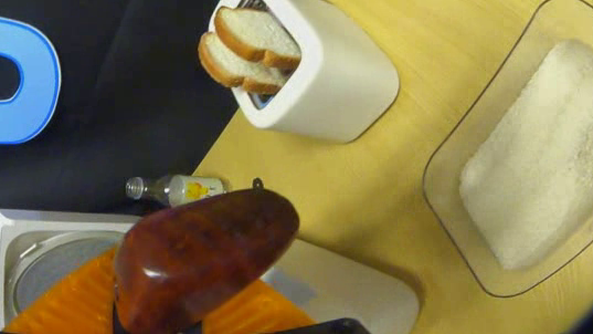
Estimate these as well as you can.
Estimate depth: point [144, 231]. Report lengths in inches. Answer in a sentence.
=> Measured from the camera, point [144, 231] is 3.1 inches away.
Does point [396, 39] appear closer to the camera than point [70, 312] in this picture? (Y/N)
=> N
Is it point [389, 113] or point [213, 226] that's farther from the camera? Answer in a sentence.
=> Measured from the camera, the farther of point [389, 113] and point [213, 226] is point [389, 113].
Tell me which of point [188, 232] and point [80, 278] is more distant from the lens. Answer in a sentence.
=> Of the pair point [188, 232] and point [80, 278], the one farther out is point [80, 278].
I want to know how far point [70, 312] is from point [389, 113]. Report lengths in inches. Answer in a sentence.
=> The vector from point [70, 312] to point [389, 113] has a length of 16.4 inches.
